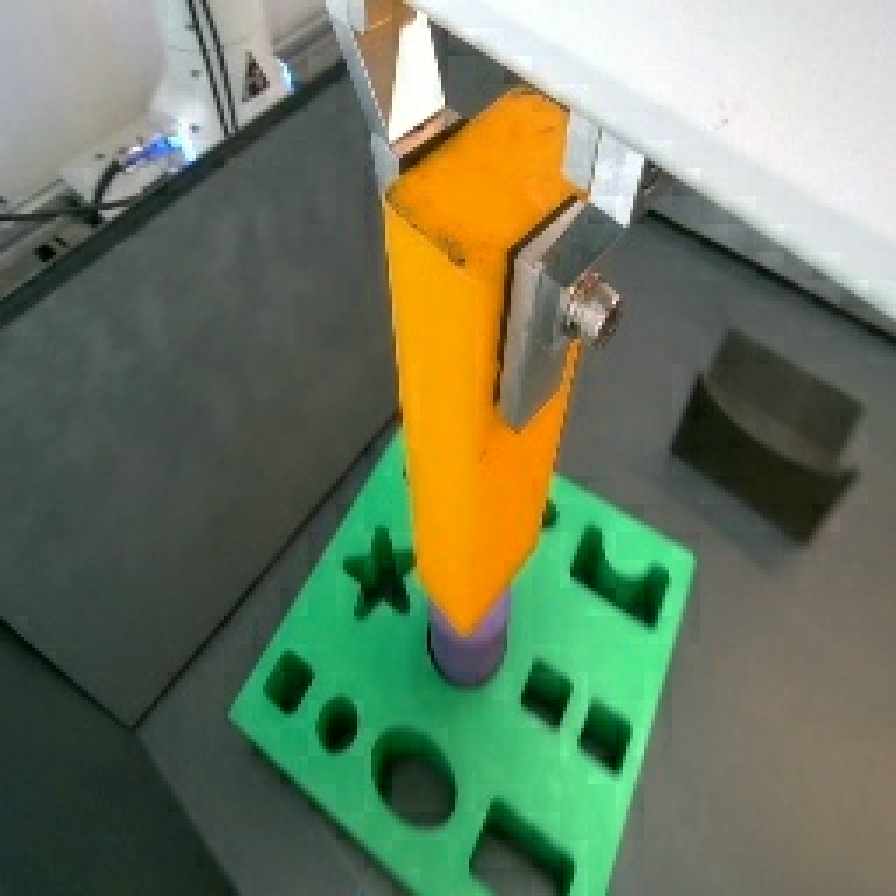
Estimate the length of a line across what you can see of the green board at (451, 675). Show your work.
Actual span ≈ 24.0 cm
Edge pixels: (280, 628), (648, 729)
Span in pixels = √((648 - 280)² + (729 - 628)²) = 382 px
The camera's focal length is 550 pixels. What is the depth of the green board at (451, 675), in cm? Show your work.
Depth = focal length · actual span / span in pixels = 550 · 24.0 / 382 = 34.6 cm
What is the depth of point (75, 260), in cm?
37.5
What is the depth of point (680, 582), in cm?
37.5
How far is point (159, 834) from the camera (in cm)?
32.7
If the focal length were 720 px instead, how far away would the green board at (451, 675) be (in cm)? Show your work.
Depth = focal length · actual span / span in pixels = 720 · 24.0 / 382 = 45.2 cm
